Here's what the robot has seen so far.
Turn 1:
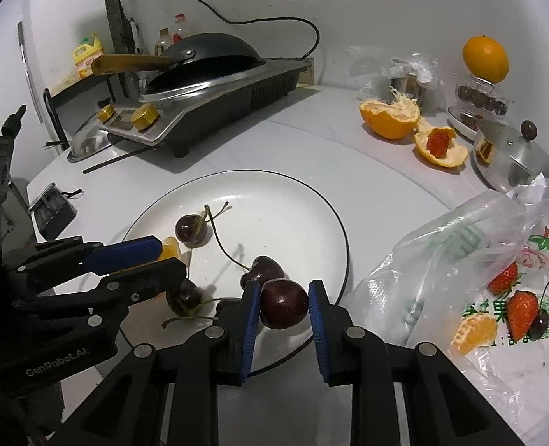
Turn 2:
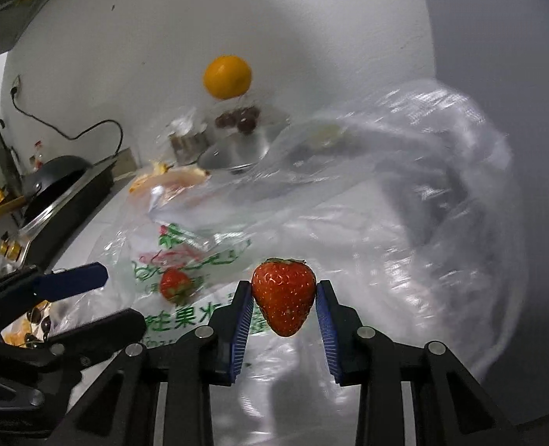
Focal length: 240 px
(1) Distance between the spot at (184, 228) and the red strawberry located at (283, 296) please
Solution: About 4.3 inches, straight-line.
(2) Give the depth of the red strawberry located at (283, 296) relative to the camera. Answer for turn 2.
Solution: 4.3 inches, roughly.
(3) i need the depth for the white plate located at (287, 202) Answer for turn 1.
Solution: Looks like 8.1 inches.
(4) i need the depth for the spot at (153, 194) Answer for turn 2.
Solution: Maybe 7.5 inches.
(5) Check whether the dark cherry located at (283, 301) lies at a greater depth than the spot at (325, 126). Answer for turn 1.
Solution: no
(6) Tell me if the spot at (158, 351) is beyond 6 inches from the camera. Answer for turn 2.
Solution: no
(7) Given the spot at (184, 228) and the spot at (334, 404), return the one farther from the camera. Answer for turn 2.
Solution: The spot at (184, 228), it's more distant.
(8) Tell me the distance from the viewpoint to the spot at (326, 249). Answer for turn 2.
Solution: Looks like 6.7 inches.
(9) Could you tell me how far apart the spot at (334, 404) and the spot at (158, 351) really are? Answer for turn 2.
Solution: My estimate is 4.6 inches.
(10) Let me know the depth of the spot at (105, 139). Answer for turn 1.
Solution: Roughly 18.8 inches.
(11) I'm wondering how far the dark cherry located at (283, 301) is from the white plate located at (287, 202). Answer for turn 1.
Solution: Straight line: 4.3 inches.
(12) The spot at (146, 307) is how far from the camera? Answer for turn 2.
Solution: It's about 8.2 inches away.
